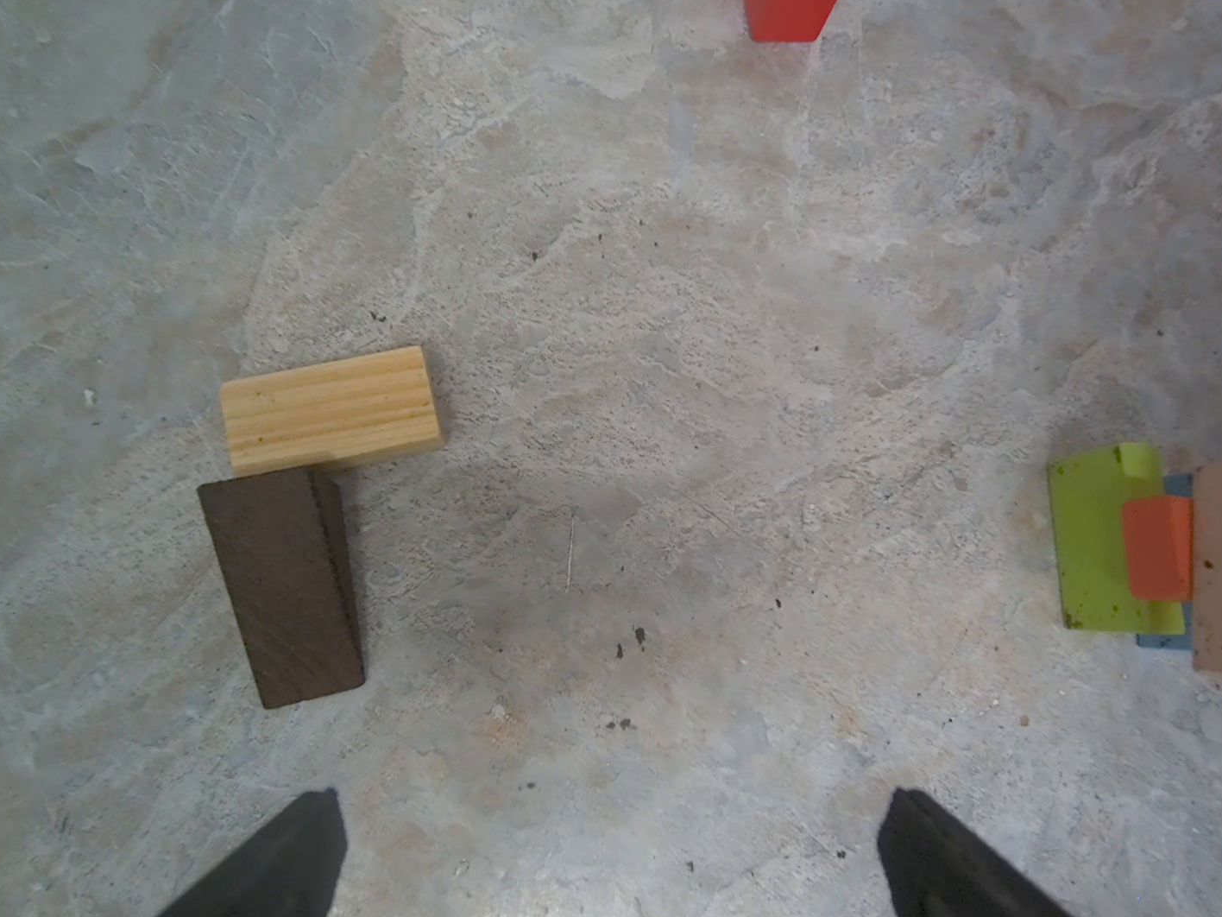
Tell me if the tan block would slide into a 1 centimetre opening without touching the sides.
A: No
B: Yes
A
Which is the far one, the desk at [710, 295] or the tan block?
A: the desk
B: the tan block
A
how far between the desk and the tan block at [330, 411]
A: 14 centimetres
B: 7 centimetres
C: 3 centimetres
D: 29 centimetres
A
